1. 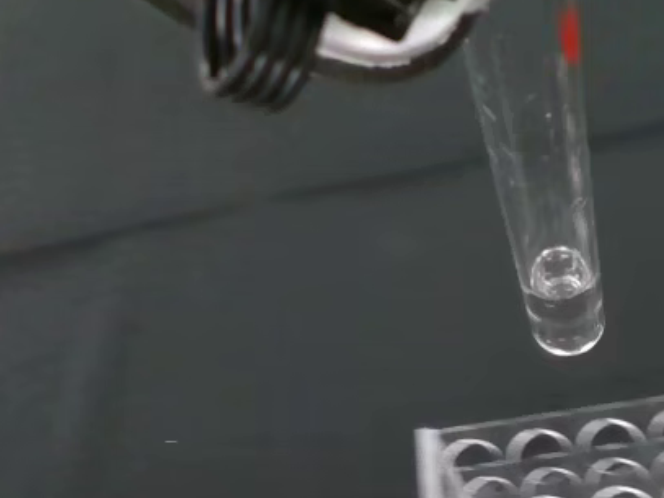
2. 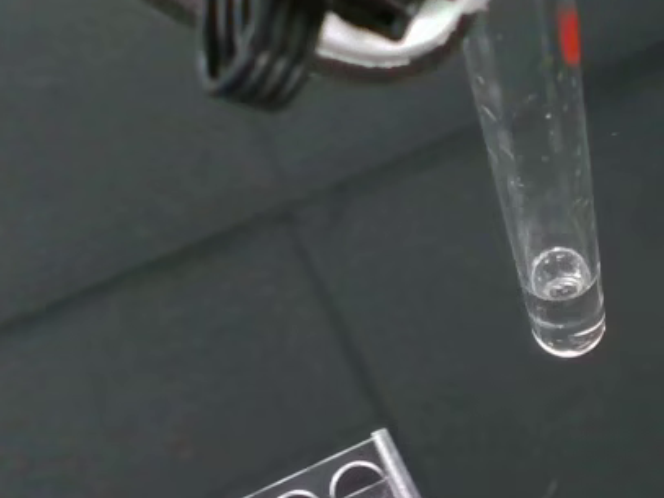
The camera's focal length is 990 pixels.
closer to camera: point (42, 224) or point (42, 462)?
point (42, 462)
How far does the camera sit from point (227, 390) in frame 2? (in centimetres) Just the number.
46.1
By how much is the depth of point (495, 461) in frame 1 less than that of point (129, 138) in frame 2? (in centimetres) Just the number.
17.2
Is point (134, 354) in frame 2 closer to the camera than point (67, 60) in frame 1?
Yep.
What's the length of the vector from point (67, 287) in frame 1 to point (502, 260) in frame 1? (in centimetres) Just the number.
23.7
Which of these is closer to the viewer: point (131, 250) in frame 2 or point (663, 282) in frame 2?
point (663, 282) in frame 2
